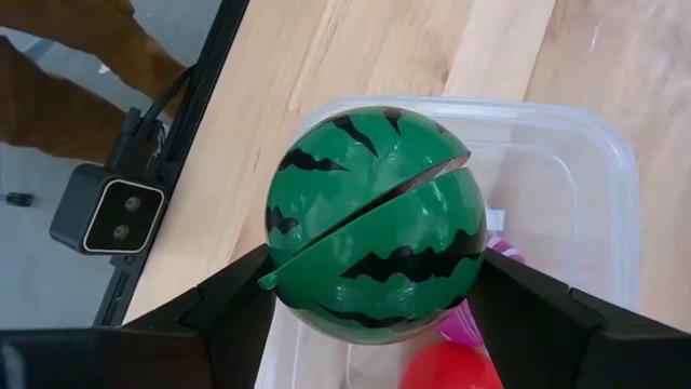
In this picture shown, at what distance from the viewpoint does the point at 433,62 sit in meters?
0.222

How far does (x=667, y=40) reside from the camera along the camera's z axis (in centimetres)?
20.1

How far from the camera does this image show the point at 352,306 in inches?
3.11

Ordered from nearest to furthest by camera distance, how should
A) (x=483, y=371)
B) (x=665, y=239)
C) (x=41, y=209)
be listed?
(x=483, y=371) < (x=665, y=239) < (x=41, y=209)

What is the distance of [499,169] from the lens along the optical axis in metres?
0.205

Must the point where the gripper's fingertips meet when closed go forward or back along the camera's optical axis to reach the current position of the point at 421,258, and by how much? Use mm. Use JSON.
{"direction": "back", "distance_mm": 33}

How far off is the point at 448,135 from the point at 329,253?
0.041 meters

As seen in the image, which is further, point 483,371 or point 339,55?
point 339,55

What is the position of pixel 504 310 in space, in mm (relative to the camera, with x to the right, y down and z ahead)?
(39, 27, 84)

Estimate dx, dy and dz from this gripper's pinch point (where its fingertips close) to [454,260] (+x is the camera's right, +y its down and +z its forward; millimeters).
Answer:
(14, -4, -30)

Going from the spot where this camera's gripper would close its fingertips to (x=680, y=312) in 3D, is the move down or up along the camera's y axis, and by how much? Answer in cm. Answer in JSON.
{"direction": "down", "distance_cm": 4.1}

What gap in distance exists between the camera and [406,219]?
76 mm

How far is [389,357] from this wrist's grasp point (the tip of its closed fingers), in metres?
0.121

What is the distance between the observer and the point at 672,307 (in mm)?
179

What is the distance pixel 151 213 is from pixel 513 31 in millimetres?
255

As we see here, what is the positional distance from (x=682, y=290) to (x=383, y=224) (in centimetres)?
20.1

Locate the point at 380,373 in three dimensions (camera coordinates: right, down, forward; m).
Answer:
(0.021, 0.102, 0.203)

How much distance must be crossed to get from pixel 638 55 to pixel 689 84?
0.030 m

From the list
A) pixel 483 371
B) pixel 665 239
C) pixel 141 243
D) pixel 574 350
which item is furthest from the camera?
pixel 141 243

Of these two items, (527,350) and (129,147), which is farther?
(129,147)

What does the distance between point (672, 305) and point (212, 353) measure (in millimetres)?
228

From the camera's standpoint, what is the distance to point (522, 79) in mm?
210

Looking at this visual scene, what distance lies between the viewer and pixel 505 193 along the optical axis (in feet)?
0.662

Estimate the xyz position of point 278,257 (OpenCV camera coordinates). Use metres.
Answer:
(-0.016, 0.015, 0.087)

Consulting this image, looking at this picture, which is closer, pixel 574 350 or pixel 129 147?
pixel 574 350

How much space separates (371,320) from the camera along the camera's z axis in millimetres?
80

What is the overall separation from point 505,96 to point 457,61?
0.037 meters
